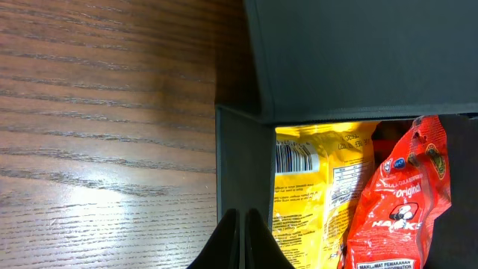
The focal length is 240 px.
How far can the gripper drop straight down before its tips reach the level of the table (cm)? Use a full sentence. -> The tool tip's height over the table is 8.1 cm.
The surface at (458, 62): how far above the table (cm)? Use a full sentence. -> The surface at (458, 62) is 7.7 cm above the table.
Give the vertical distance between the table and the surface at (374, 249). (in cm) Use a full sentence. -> Relative to the table, the height of the surface at (374, 249) is 4.9 cm.
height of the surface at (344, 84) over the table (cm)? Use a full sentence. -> Relative to the table, the height of the surface at (344, 84) is 8.1 cm.
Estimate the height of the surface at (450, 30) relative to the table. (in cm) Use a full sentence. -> The surface at (450, 30) is 6.9 cm above the table.
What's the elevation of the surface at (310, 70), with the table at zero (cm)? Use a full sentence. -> Relative to the table, the height of the surface at (310, 70) is 7.8 cm.
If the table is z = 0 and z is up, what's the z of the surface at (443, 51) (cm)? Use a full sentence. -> Measured up from the table, the surface at (443, 51) is at 7.5 cm.
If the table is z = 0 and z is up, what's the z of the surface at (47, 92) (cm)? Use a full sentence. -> The surface at (47, 92) is 0.0 cm above the table.
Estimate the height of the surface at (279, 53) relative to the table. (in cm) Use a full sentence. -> Measured up from the table, the surface at (279, 53) is at 7.4 cm.
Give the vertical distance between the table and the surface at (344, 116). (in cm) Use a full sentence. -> The surface at (344, 116) is 8.6 cm above the table.
